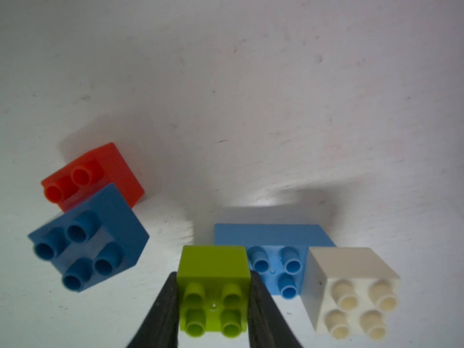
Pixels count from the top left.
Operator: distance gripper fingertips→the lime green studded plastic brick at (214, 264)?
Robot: Estimated at 1.5 centimetres.
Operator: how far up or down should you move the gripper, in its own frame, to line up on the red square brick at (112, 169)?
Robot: Go 4.9 centimetres up.
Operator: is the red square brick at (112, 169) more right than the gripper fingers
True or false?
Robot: False
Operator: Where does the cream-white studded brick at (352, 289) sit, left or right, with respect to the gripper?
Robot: It's right for the cream-white studded brick at (352, 289).
